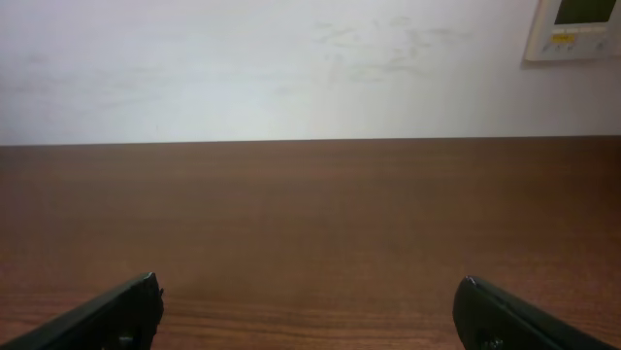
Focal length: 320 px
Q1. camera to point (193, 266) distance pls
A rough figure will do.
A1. 14 inches

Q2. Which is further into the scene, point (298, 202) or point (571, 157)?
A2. Point (571, 157)

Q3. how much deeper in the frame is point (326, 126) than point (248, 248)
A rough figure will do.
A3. 10 inches

